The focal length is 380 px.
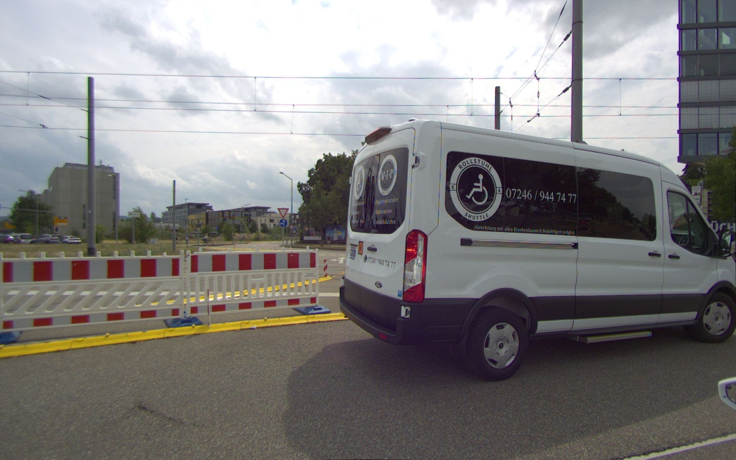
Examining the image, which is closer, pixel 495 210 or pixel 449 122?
pixel 449 122

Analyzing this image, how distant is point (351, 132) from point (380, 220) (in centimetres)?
126

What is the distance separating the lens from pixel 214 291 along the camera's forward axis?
7659 millimetres

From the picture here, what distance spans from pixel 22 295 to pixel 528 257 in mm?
8713

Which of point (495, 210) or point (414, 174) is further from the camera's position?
point (495, 210)

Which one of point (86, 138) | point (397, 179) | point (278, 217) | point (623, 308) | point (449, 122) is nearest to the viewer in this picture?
point (397, 179)

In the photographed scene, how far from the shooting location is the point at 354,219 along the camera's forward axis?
151 inches

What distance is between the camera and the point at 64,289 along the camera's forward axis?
7.74 m

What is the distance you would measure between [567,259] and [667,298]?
1.98m

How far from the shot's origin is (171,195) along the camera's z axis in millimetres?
21844

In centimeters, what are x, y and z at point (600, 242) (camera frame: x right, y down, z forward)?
(257, 10, 423)

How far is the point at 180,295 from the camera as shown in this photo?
719cm

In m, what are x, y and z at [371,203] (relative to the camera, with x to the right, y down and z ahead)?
(0.00, -0.27, 3.55)

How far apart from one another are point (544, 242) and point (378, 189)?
1859 millimetres

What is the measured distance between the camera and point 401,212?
3307 mm

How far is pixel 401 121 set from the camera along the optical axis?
131 inches

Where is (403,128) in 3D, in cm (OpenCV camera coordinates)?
(29, -88, 332)

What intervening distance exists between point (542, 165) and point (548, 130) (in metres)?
0.37

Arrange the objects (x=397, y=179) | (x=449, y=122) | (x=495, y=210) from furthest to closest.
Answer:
(x=495, y=210), (x=449, y=122), (x=397, y=179)

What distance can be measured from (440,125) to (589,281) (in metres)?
2.46

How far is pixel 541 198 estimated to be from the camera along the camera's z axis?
3.84m

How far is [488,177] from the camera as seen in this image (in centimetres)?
367

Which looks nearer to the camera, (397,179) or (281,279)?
(397,179)
